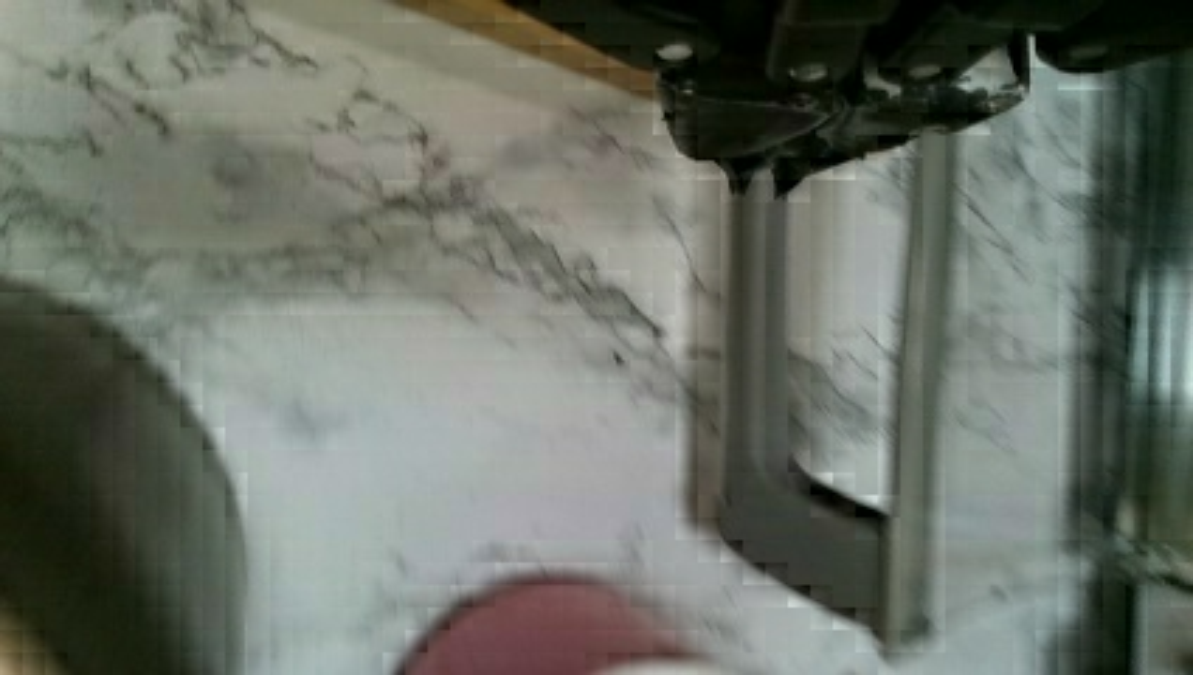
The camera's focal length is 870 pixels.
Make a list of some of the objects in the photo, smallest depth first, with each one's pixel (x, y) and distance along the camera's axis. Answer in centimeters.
dark red round object: [544, 625], 23.1 cm
dark shiny object: [1132, 496], 33.7 cm

